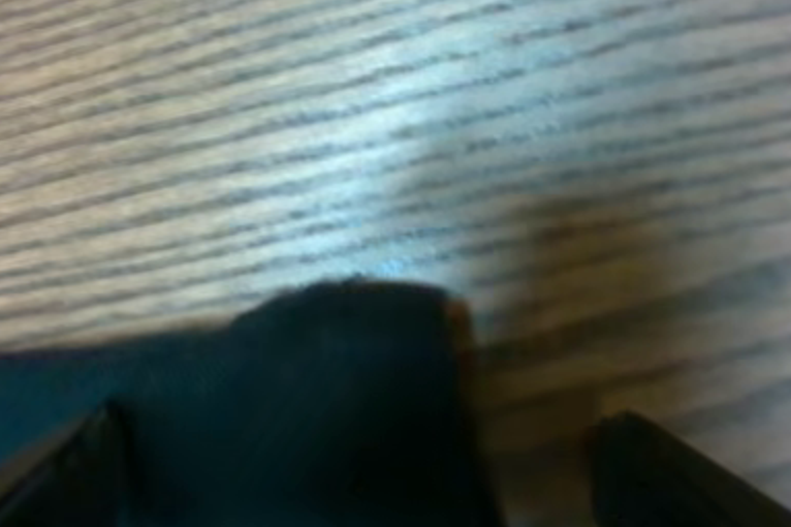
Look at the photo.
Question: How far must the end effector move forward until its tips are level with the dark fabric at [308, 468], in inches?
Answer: 0.3 in

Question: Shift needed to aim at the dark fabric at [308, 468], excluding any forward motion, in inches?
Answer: Left 0.3 in / down 0.5 in

